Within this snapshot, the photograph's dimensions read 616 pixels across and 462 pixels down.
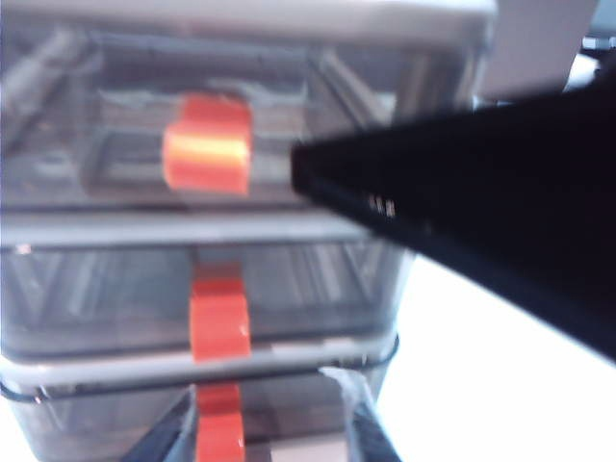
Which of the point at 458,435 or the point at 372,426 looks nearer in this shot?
the point at 372,426

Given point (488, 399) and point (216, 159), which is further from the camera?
point (488, 399)

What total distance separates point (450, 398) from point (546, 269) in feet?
0.489

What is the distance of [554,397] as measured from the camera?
8.26 inches

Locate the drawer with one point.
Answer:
[115,288]

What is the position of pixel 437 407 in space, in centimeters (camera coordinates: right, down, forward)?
(5.5, 7.9, 19.8)

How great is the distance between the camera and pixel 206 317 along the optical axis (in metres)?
0.126

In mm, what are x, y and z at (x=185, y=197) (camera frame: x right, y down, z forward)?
(-35, -9, 116)

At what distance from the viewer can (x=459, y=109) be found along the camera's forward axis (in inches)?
3.38

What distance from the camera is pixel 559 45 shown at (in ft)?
1.710

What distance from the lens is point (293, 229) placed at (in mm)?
123

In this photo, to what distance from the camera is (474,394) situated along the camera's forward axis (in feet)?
0.676

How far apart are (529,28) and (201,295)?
51.7 centimetres

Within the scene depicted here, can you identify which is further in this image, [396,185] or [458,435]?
[458,435]

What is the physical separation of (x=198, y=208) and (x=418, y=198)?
6.0 centimetres

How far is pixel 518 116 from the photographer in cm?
8.0

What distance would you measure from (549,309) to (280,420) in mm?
132

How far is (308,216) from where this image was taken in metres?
0.123
